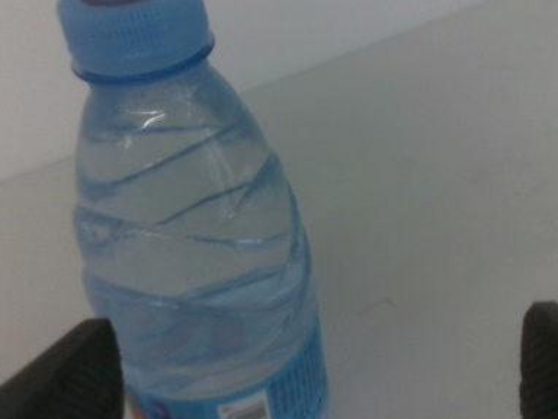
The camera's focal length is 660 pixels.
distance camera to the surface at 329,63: 49.3 centimeters
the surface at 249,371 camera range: 20.4 centimeters
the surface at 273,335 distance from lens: 20.8 centimeters
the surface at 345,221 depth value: 34.1 centimeters
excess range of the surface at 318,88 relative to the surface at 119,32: 31.2 centimeters
